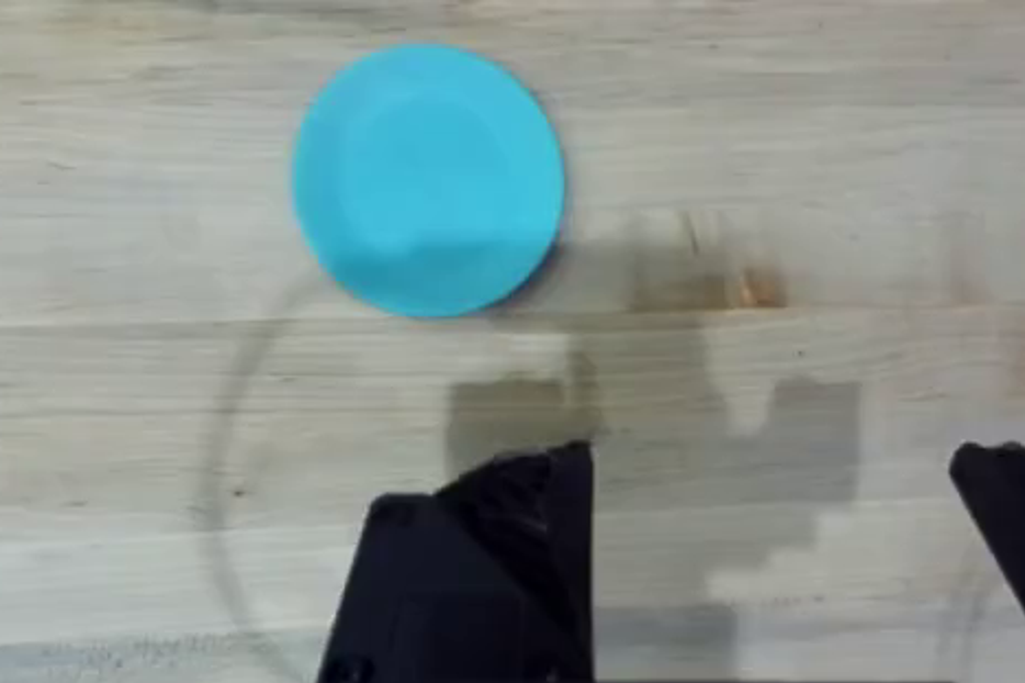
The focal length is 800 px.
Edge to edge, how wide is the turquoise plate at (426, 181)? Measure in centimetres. approximately 11.6 cm
